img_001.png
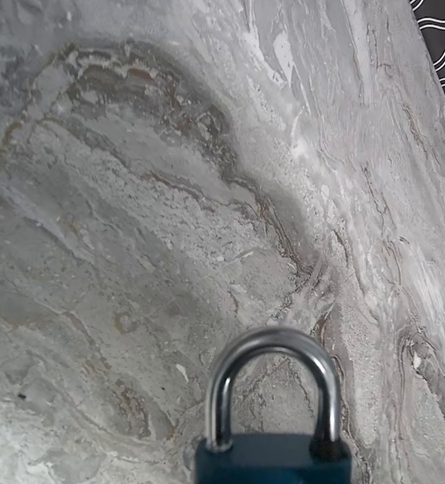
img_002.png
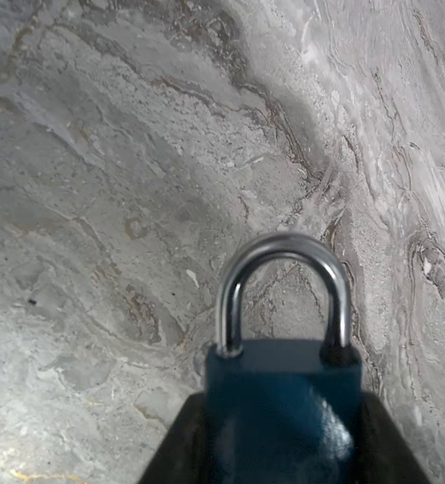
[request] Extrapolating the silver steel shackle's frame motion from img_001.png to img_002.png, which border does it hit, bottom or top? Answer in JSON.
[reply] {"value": "top"}
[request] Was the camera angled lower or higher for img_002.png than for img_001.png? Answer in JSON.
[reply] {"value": "lower"}
